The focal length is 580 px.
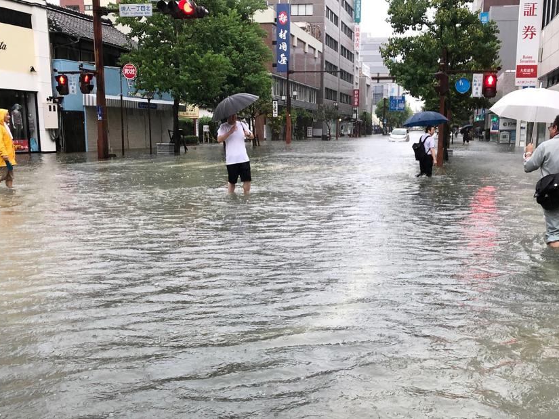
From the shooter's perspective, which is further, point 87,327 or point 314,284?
point 314,284

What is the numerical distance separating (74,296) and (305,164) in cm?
1796

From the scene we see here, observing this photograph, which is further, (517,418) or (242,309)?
(242,309)

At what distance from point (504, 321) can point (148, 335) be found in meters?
2.62

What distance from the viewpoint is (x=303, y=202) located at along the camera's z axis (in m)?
11.3

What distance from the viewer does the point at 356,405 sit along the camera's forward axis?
3040mm

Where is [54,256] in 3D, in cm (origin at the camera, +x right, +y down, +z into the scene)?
(-251, 52, 661)

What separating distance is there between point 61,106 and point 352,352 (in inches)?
1209

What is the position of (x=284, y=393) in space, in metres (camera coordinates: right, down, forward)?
(0.03, 1.02, 3.21)

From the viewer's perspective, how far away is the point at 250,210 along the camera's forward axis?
999 cm

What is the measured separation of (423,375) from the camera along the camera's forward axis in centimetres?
339

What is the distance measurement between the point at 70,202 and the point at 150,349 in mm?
8072

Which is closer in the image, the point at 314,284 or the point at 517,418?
the point at 517,418

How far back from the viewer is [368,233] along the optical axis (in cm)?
790

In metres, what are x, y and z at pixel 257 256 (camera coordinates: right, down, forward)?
(-0.24, 0.53, 6.52)

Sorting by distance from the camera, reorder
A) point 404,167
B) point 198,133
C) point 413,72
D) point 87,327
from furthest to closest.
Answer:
point 198,133 > point 413,72 > point 404,167 > point 87,327

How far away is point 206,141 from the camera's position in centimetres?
5152

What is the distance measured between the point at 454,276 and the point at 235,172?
6.44 m

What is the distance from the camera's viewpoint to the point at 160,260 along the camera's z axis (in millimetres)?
6394

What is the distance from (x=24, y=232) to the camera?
803cm

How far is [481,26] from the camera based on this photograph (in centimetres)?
2728

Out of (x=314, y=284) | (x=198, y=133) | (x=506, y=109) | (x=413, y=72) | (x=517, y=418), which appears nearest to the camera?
(x=517, y=418)

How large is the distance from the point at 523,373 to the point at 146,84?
2844cm
